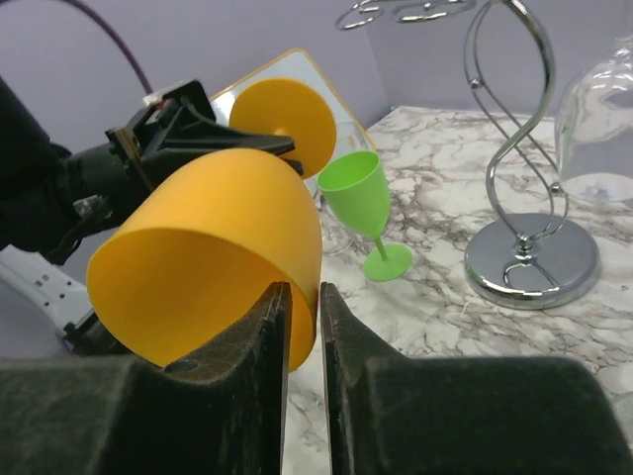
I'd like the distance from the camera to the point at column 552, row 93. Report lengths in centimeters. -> 31.6 centimeters
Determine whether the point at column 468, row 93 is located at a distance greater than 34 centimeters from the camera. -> yes
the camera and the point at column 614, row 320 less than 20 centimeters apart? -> no
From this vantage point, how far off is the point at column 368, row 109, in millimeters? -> 1002 millimeters
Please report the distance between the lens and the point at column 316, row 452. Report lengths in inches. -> 15.8 inches
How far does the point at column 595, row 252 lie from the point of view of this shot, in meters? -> 0.426 meters
